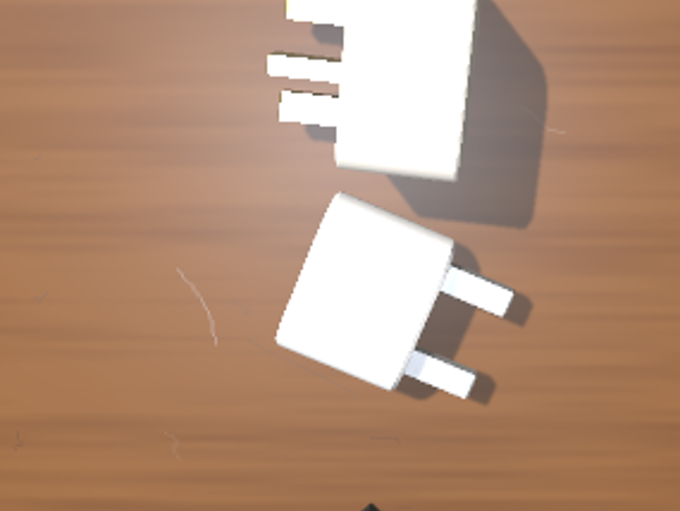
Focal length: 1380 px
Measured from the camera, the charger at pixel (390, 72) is 28 cm away.
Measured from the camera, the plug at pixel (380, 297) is 31 cm away.
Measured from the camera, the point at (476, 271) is 33 cm away.
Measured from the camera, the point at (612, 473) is 34 cm away.
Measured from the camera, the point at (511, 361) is 33 cm away.
